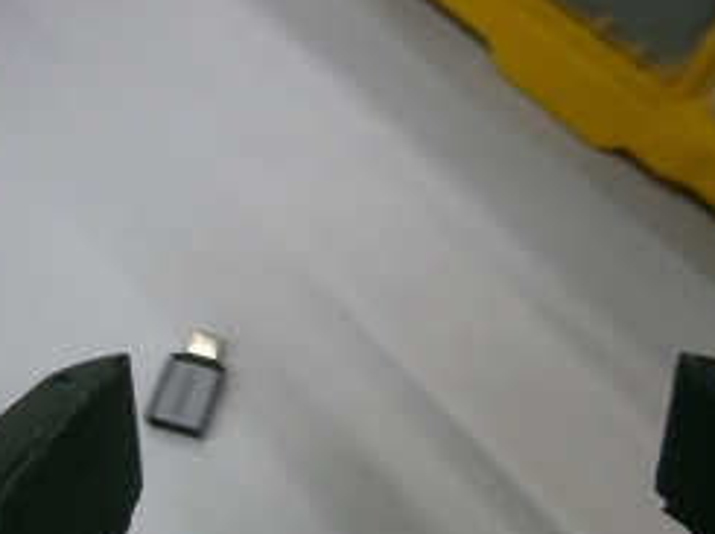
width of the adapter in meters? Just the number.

0.015

